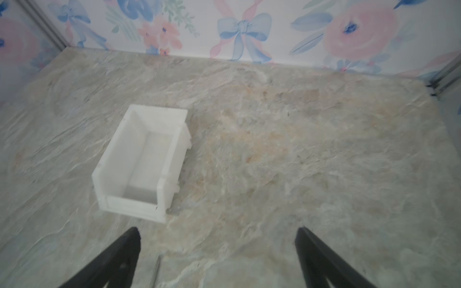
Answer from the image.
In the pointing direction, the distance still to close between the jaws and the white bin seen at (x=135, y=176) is 20 centimeters.
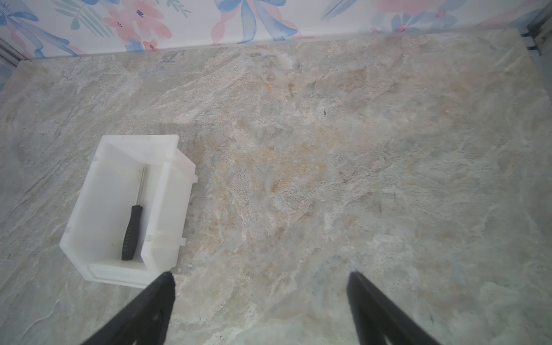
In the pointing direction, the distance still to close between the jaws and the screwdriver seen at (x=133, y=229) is 16 centimeters.
